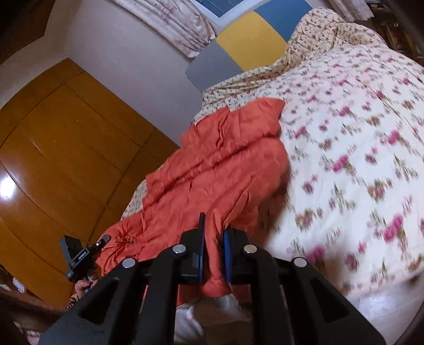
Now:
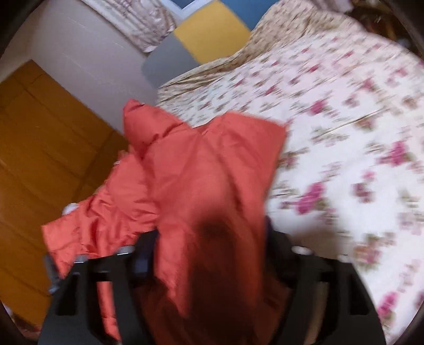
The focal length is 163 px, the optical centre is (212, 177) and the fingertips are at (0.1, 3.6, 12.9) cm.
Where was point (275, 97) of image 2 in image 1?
[315, 104]
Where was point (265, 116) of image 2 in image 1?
[309, 117]
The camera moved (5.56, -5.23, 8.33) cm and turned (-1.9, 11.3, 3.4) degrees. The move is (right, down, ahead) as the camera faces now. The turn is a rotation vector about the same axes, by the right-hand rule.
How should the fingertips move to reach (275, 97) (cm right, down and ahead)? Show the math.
In image 1: (315, 104)
Lens distortion: too large to triangulate
Depth ≈ 23.0 cm
Right of the camera ≈ 10.5 cm
Down from the camera ≈ -13.2 cm
From the fingertips = (right, down, depth) − fingertips = (10.5, -13.2, 23.0) − (0.1, 3.6, 12.9) = (10.4, -16.8, 10.1) cm
Would the fingertips close on that exact spot? no
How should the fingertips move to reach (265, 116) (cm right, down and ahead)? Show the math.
In image 1: (309, 117)
Lens distortion: too large to triangulate
Depth ≈ 22.0 cm
Right of the camera ≈ 7.9 cm
Down from the camera ≈ -9.1 cm
From the fingertips = (right, down, depth) − fingertips = (7.9, -9.1, 22.0) − (0.1, 3.6, 12.9) = (7.8, -12.7, 9.1) cm
Would the fingertips close on that exact spot? no
